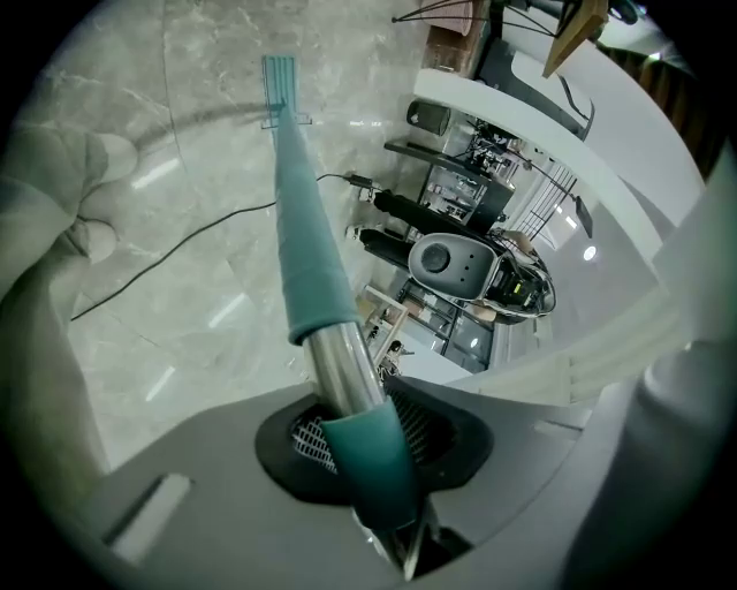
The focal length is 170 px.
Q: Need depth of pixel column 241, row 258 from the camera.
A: Estimated at 0.581 m.
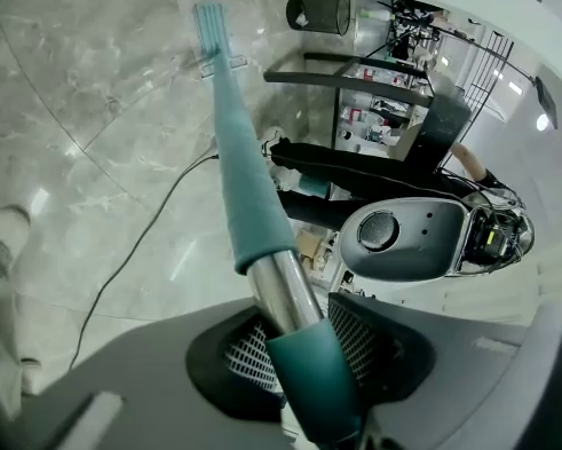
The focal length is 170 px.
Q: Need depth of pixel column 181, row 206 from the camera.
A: Estimated at 0.628 m.
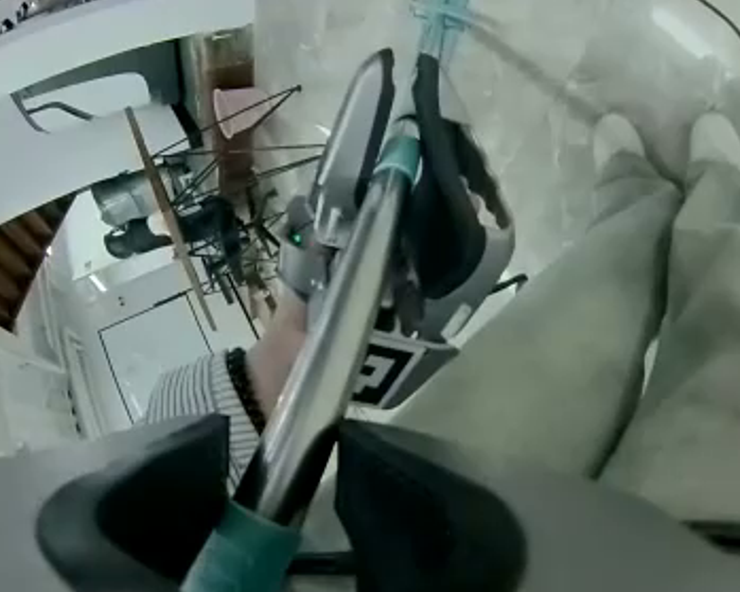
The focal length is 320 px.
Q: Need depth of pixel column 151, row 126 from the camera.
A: Estimated at 1.627 m.
